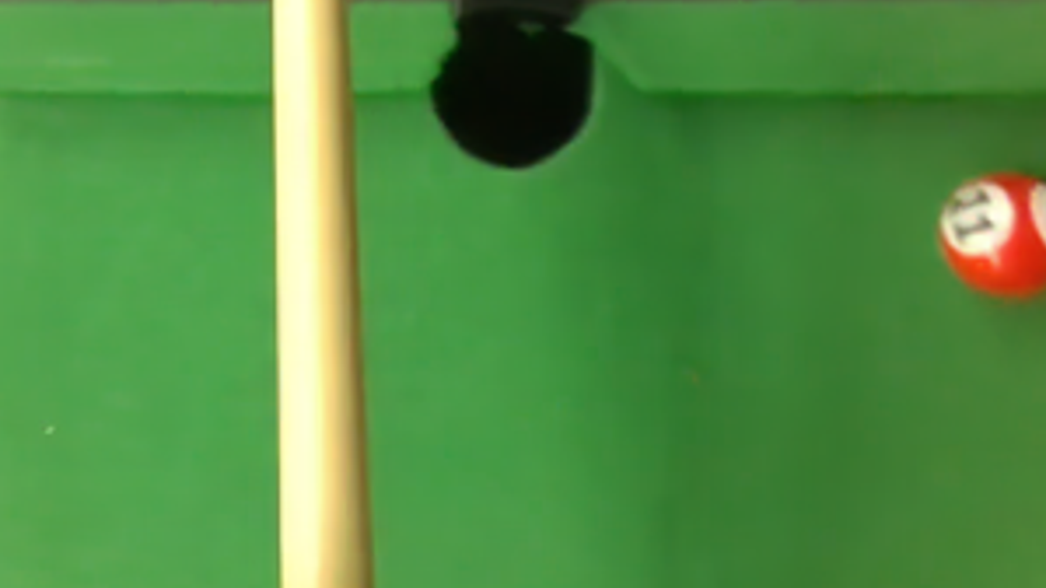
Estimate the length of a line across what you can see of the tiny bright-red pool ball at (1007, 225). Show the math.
Real size ≈ 2.5 cm
Edges: (1007, 173), (1007, 295)
Apparent size = 295 - 173 = 122 px
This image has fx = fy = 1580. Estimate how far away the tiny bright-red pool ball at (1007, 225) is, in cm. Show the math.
Depth = focal length · real size / apparent size = 1580 · 2.5 / 122 = 32.4 cm
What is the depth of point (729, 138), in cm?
33.7
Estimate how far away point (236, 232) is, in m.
0.344
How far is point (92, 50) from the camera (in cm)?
32.2
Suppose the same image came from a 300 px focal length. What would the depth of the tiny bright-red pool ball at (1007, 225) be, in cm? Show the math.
Depth = focal length · real size / apparent size = 300 · 2.5 / 122 = 6.1 cm
